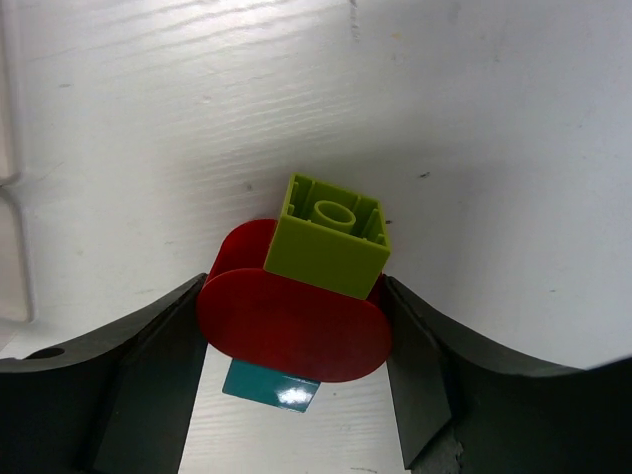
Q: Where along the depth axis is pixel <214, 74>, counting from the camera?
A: 4.9 in
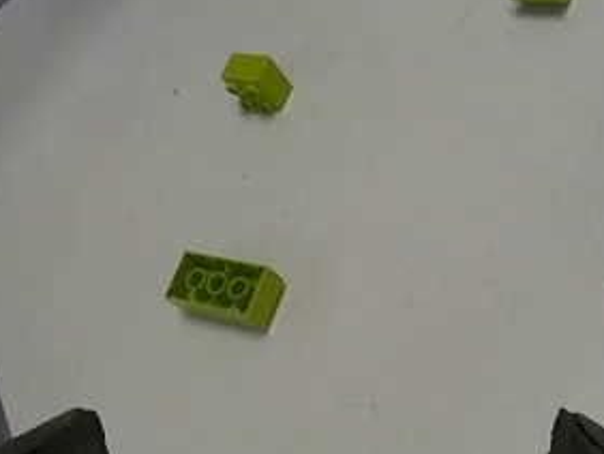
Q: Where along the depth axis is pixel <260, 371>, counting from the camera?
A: 18.5 in
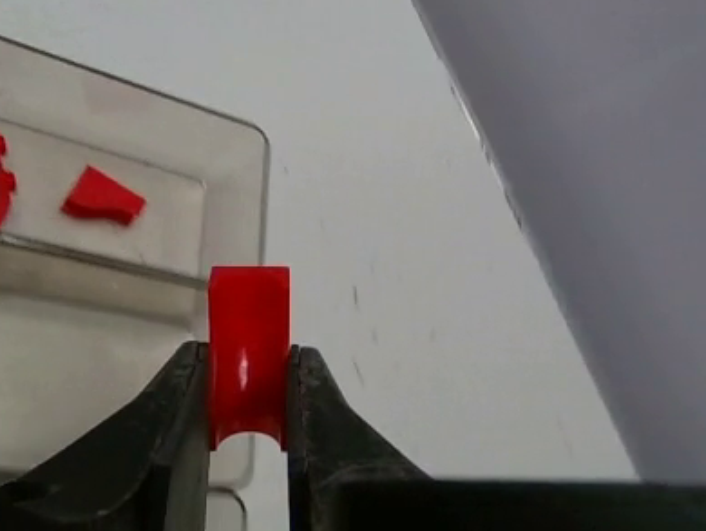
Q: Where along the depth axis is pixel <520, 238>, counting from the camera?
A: 20.3 in
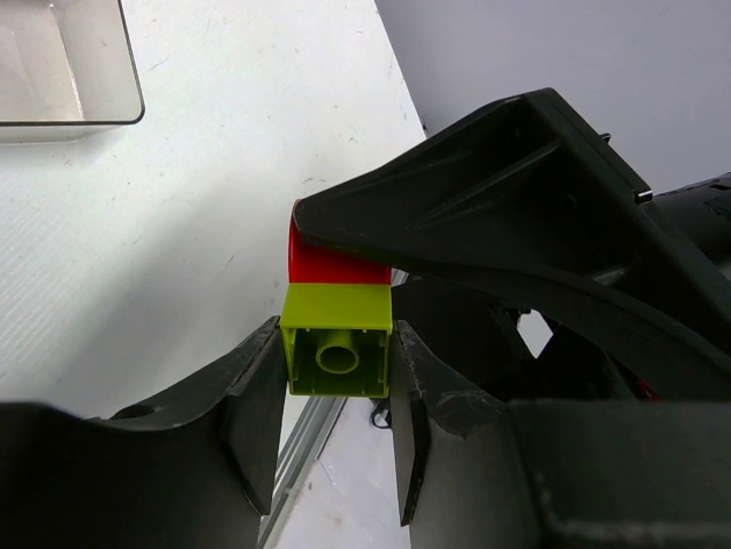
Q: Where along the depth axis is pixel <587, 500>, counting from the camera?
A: 1.2 in
